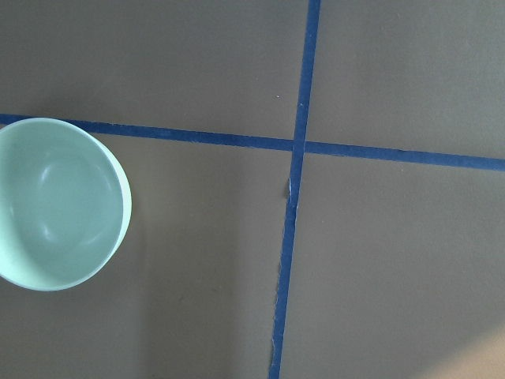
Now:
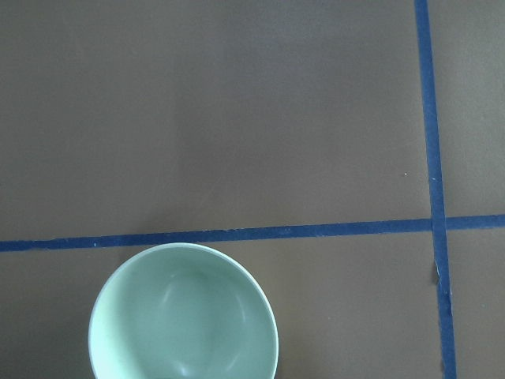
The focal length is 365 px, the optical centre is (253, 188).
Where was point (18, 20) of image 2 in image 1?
out of view
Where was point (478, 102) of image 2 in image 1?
[354, 40]
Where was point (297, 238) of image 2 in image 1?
[175, 140]
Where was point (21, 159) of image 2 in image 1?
out of view
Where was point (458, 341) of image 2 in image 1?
[296, 249]
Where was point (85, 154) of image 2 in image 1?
out of view
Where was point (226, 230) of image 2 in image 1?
[112, 124]
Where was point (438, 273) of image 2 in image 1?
[290, 189]
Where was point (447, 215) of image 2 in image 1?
[306, 139]
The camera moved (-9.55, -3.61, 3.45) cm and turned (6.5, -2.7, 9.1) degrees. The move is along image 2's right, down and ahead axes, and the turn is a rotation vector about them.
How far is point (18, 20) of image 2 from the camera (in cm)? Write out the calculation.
In image 1: out of view, so can't triangulate
Estimated depth ≈ 33.9 cm
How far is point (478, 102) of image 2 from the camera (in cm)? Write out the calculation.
In image 1: (354, 40)
Lens distortion: small
Without the rotation = (354, 40) rotated by (-6.5, 2.7, -9.1) degrees = (347, 70)
Parallax in x = 347 - 478 = -131 px
Pixels from centre = 347 - 253 = 94 px
Depth = (focal length × move right - pixels from centre × move ahead) / parallax = (365 × (-9.55) - 94 × 3.45) / (-131) = (-3485.75 - 324.3) / (-131) = -3810.05 / (-131) = 29.1 cm
